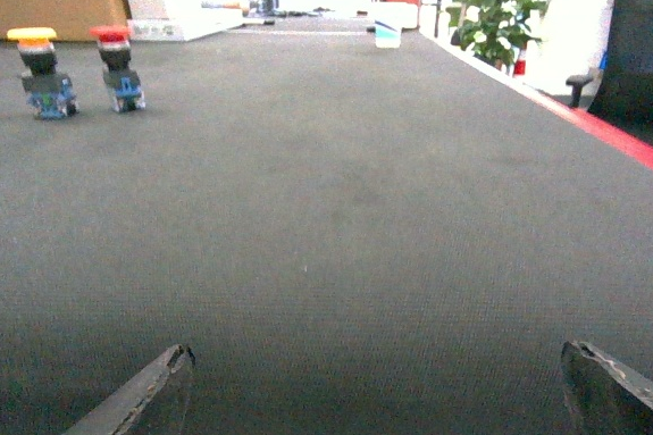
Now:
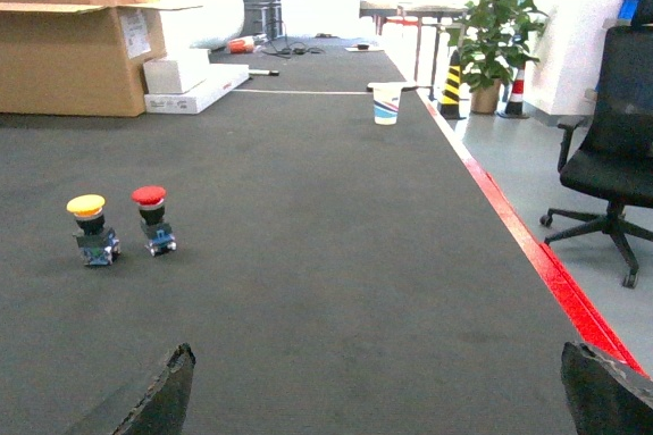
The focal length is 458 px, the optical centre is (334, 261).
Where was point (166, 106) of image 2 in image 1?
[151, 32]
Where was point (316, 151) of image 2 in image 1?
[312, 60]
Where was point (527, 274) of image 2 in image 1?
[561, 126]
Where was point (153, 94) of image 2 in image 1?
[137, 20]
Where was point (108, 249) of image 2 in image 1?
[62, 98]
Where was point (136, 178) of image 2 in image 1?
hidden
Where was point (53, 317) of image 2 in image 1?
out of view
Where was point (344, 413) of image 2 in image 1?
[345, 210]
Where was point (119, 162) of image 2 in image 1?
[94, 66]
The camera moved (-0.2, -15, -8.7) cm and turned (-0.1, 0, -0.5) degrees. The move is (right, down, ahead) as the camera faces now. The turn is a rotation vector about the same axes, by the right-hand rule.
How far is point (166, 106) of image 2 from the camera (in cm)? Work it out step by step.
In image 1: (151, 32)
Lens distortion: small
With the camera's turn undone = (151, 32) rotated by (0.1, 0, 0.5) degrees = (153, 29)
Shift in y = 29 - 106 = -77 px
Pixels from centre = 29 - 261 = -232 px
Depth = (focal length * move down - pixels from centre * move ahead) / shift = (458 * (-15) - (-232) * (-8.7)) / (-77) = (-6870 - 2018.4) / (-77) = -8888.4 / (-77) = 115.4 cm
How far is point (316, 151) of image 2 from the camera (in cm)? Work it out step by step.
In image 1: (312, 60)
Lens distortion: small
With the camera's turn undone = (312, 60) rotated by (0.1, 0, 0.5) degrees = (314, 59)
Shift in y = 59 - 151 = -92 px
Pixels from centre = 59 - 261 = -202 px
Depth = (focal length * move down - pixels from centre * move ahead) / shift = (458 * (-15) - (-202) * (-8.7)) / (-92) = (-6870 - 1757.4) / (-92) = -8627.4 / (-92) = 93.8 cm
